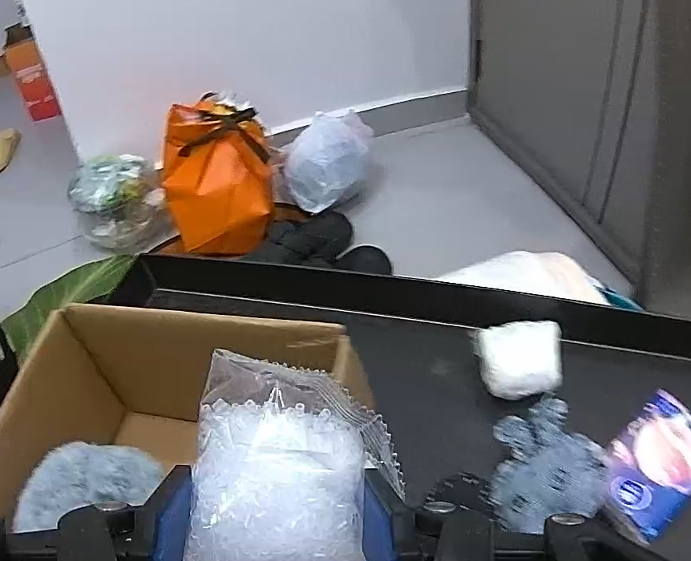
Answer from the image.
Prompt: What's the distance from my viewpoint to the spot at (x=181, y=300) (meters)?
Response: 0.422 m.

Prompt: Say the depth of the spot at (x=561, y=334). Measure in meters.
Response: 0.343 m.

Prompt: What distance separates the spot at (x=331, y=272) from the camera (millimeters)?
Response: 372 mm.

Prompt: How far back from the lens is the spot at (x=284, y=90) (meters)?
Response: 1.267 m.

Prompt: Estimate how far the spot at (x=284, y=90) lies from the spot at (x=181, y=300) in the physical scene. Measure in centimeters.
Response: 94.9 cm.

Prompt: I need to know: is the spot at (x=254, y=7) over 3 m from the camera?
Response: No.

